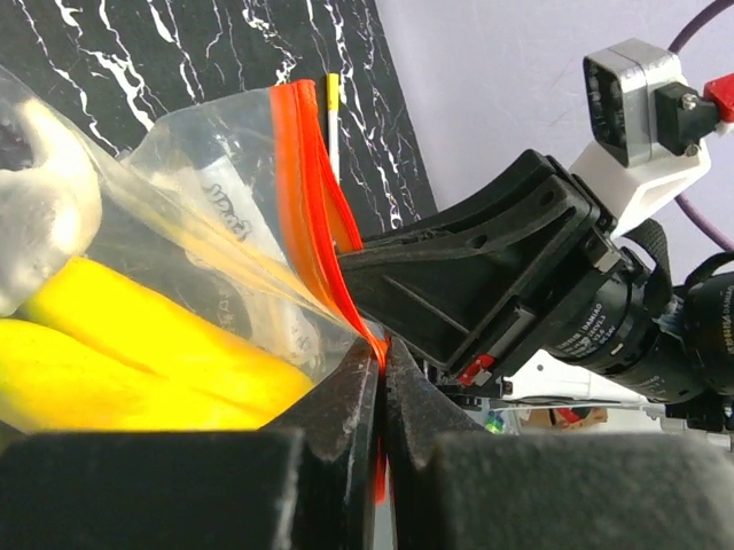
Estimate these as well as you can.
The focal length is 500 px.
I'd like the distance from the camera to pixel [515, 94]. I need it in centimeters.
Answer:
64.5 centimeters.
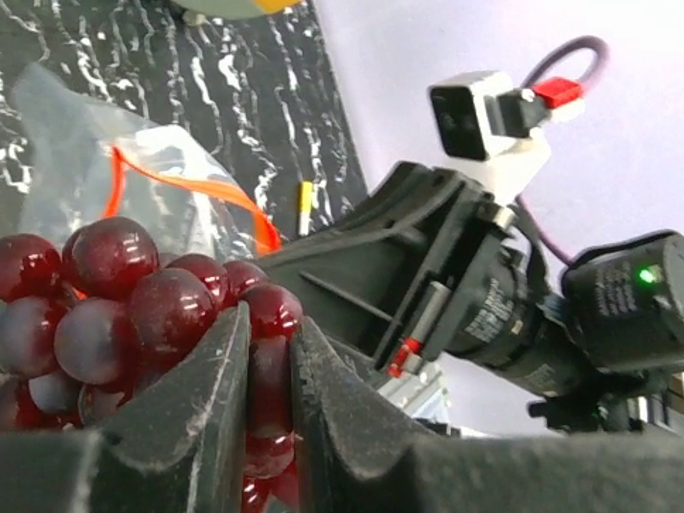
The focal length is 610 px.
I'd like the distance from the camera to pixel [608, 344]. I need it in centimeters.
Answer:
30.4 centimeters.
